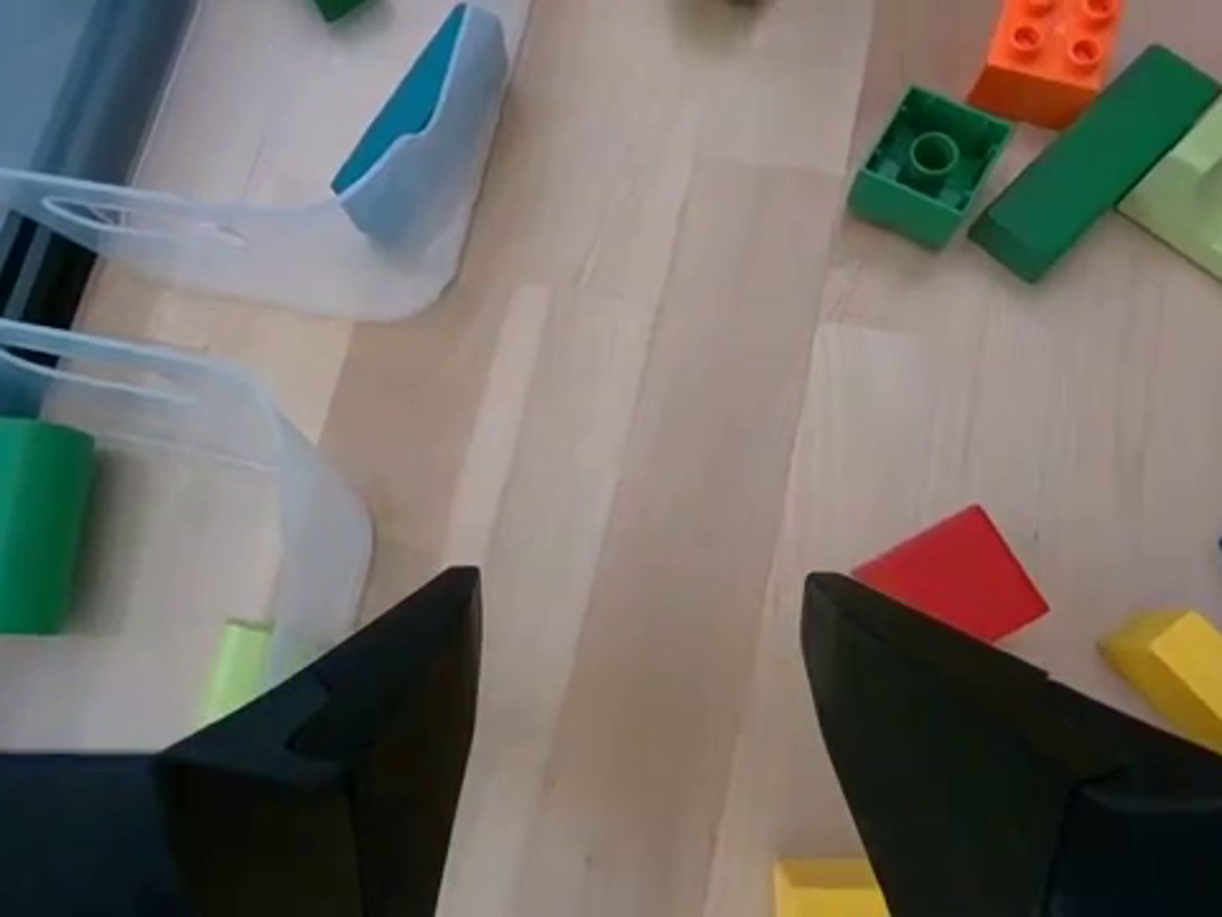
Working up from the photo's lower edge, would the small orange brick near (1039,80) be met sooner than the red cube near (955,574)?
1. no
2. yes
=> 1
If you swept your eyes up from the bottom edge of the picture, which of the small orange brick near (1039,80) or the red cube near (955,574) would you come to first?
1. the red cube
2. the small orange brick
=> 1
